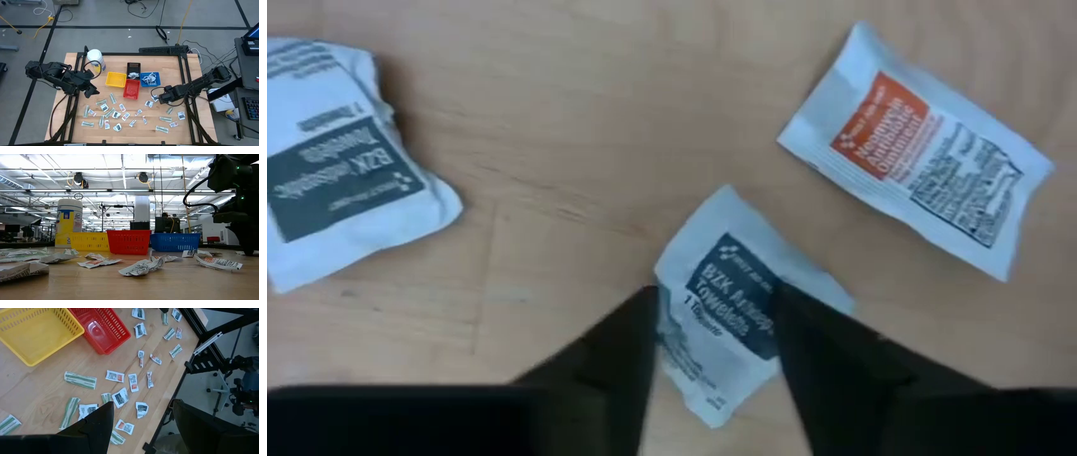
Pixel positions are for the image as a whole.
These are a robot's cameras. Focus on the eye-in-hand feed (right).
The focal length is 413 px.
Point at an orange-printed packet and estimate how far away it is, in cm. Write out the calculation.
Pixel: (919, 145)
Edges: (888, 215), (967, 98)
Size in pixels = √((967 − 888)² + (215 − 98)²) = 141 px
Real size ≈ 3.2 cm
Distance = focal length × real size ÷ size in pixels = 413 × 3.2 ÷ 141 = 9.4 cm
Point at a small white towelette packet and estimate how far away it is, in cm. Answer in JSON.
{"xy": [729, 310], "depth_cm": 10.8}
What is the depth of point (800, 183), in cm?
10.3
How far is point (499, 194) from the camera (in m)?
0.107
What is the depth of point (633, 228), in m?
0.108
